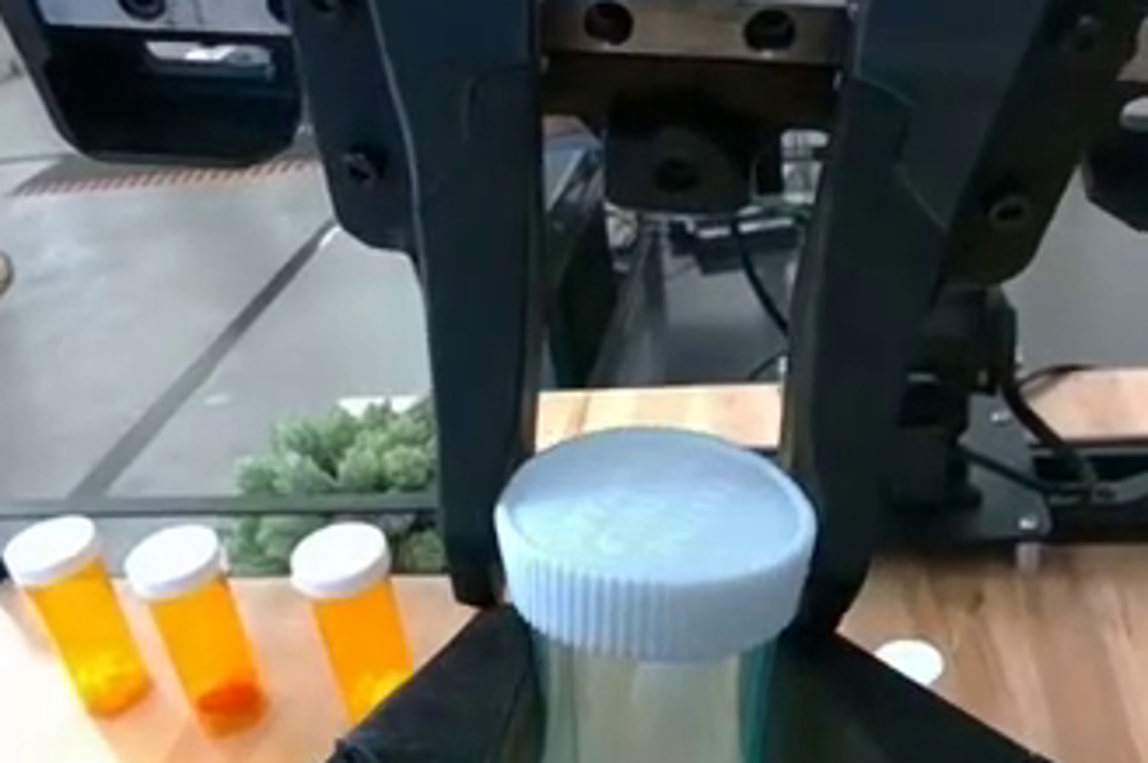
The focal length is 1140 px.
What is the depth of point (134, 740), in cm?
34.8
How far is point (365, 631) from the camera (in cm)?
31.9
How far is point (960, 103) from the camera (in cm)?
10.8
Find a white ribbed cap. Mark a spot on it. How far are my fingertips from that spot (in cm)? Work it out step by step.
Where the fingertips would meet: pixel (666, 666), depth ≈ 11.0 cm
White ribbed cap: pixel (659, 526), depth ≈ 9.9 cm
Ahead = object depth - fingertip depth = 9.9 - 11.0 = -1.1 cm
Right of the fingertips ≈ -0.1 cm
Down from the fingertips ≈ -1.4 cm
Total distance = sqrt(ahead^2 + right^2 + down^2) = sqrt((-1.1)^2 + (-0.1)^2 + (-1.4)^2) = 1.8 cm
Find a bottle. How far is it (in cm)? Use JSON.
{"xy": [176, 565], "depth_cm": 32.1}
